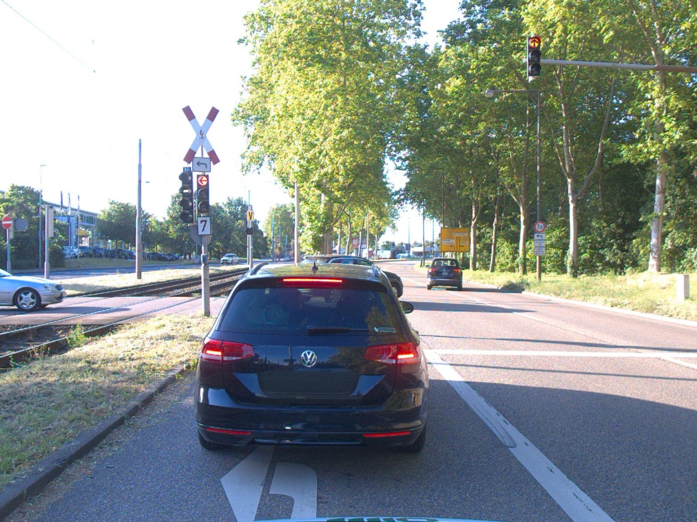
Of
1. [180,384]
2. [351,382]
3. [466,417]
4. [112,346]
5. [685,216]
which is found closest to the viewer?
[351,382]

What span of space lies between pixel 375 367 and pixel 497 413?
2.82m

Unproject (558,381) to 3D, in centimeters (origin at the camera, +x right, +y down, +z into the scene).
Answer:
(266, 146, 893)

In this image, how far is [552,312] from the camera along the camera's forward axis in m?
21.2

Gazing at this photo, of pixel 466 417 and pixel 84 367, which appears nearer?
pixel 466 417

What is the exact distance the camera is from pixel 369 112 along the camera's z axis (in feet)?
118

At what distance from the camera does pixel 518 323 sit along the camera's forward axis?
16.9 meters

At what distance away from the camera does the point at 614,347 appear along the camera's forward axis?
12625mm

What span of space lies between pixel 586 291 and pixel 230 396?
24.3 m

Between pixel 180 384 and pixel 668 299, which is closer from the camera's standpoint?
pixel 180 384

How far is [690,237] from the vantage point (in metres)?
39.3

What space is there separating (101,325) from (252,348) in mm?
11391

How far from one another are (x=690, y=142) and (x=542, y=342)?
22967mm

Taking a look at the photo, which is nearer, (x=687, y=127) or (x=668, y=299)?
(x=668, y=299)

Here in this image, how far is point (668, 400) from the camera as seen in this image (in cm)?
776

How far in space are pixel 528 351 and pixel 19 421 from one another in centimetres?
820

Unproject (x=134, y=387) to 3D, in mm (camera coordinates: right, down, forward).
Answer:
(-2299, 1296, 7563)

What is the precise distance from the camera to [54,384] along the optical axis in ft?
24.5

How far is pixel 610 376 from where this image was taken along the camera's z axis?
31.1 ft

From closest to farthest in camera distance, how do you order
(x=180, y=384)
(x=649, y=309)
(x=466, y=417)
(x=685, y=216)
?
(x=466, y=417)
(x=180, y=384)
(x=649, y=309)
(x=685, y=216)

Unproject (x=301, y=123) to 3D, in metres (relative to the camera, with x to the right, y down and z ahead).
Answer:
(-2.44, -6.82, 36.43)

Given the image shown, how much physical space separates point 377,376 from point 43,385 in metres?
4.42

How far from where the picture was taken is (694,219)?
40611 mm
